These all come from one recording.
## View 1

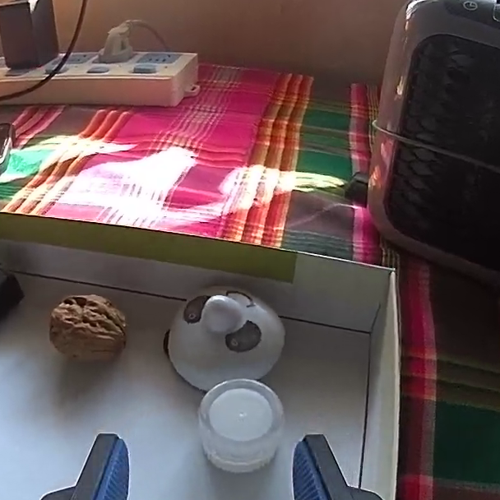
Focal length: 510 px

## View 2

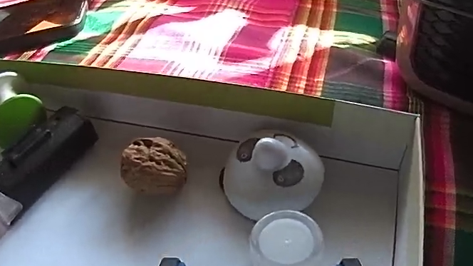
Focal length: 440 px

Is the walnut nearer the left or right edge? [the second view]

left

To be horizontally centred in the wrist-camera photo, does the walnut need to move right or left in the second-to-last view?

right

